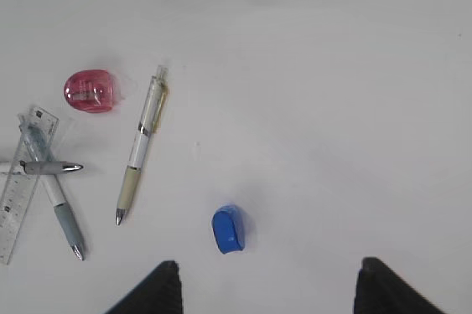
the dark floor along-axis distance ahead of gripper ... Not in view
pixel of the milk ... Not found
